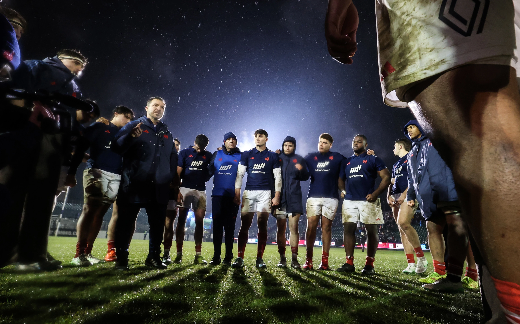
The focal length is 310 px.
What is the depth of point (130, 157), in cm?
300.3
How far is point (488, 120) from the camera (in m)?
1.182
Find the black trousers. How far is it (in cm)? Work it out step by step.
Pixel: (223, 222)
Edge pixels: (223, 195), (225, 254)
Size in the image = sqrt((225 - 223)^2 + (254 - 195)^2) = 59 px
Physical size ≈ 89.1 cm
Depth = focal length * physical size / size in the image = 310 * 89.1 / 59 = 468.2 cm
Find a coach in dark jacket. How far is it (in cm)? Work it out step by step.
Pixel: (145, 180)
Edge pixels: (126, 269), (153, 97)
Size in the image = sqrt((153 - 126)^2 + (269 - 97)^2) = 174 px
Physical size ≈ 173.7 cm
Depth = focal length * physical size / size in the image = 310 * 173.7 / 174 = 309.5 cm
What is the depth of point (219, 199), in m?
4.753
